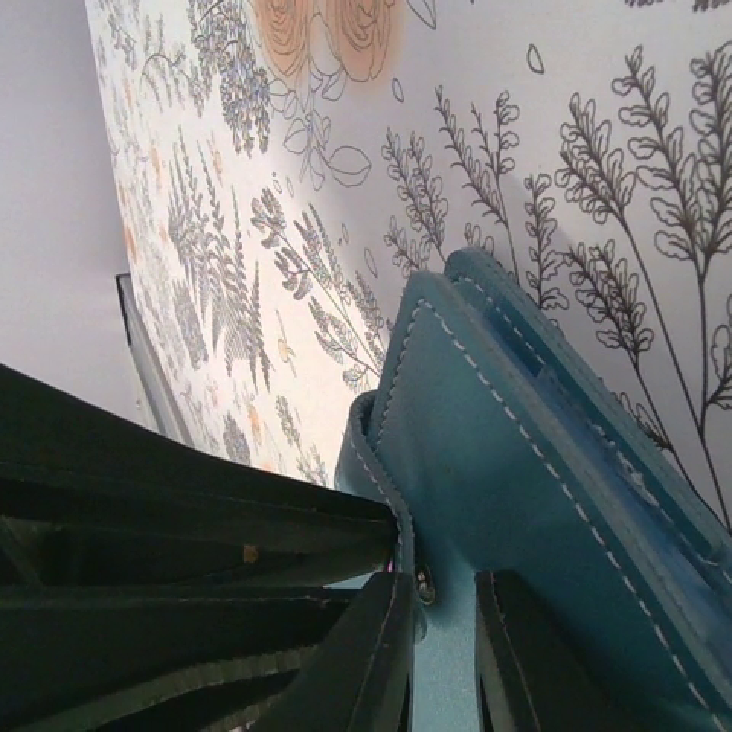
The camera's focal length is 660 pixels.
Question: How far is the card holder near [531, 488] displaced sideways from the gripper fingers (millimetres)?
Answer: right: 9 mm

